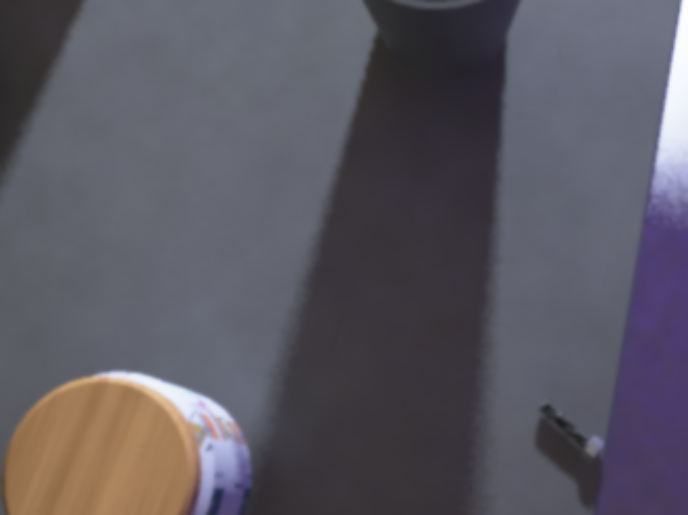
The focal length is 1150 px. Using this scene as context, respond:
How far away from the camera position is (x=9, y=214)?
21.65 inches

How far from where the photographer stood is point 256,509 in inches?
20.11

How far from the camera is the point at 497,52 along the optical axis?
53.9 cm

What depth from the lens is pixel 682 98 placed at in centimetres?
117.9

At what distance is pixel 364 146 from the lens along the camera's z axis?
53.8 cm

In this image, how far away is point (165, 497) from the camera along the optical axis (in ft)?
1.365
